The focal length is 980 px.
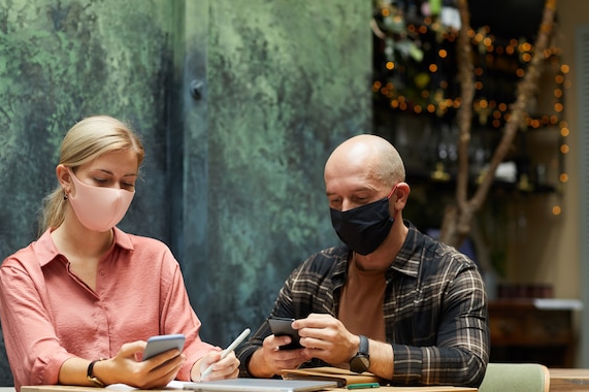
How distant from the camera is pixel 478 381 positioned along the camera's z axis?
252 centimetres

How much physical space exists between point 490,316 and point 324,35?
3.62 metres

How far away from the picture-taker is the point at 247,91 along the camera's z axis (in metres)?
3.94

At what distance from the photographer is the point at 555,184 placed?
26.7 feet

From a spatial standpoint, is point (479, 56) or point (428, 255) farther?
point (479, 56)

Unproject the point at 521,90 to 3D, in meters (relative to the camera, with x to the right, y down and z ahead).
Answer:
(1.42, -0.66, 6.16)

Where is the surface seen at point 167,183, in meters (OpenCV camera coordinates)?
(-0.49, -0.05, 3.81)

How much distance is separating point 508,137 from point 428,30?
1.40m

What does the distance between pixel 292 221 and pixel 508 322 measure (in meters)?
3.70

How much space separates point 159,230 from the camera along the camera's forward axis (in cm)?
376

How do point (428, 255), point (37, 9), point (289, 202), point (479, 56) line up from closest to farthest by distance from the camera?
point (428, 255) < point (37, 9) < point (289, 202) < point (479, 56)

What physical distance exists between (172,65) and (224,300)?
94 centimetres

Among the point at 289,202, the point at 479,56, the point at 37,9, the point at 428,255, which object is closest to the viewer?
the point at 428,255

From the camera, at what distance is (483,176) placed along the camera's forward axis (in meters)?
7.52

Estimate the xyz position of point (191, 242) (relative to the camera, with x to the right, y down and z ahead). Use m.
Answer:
(-0.39, 0.18, 3.76)

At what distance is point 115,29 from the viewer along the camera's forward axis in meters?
3.65

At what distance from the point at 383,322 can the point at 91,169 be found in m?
0.93

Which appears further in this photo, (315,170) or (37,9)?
(315,170)

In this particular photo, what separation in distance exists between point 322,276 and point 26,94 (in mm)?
1230

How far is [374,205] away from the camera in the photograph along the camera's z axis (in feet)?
9.18

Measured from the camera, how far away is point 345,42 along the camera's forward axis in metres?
4.29

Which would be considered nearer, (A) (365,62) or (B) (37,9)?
(B) (37,9)

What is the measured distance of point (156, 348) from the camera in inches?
82.0
